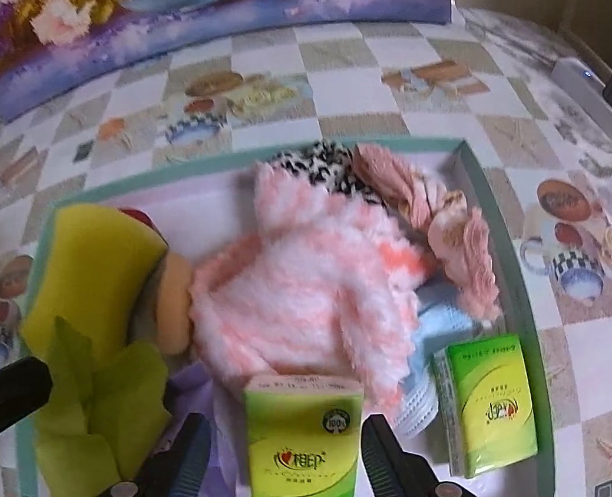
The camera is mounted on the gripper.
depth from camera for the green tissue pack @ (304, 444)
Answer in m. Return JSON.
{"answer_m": 0.128}

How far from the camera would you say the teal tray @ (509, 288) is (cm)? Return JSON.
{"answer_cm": 17.9}

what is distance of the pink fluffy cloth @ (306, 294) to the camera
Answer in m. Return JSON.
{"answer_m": 0.142}

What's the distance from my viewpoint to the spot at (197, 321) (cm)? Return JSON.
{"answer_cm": 15.3}

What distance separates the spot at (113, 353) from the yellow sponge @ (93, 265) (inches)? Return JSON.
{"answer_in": 1.9}

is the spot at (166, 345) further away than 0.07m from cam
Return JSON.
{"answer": true}

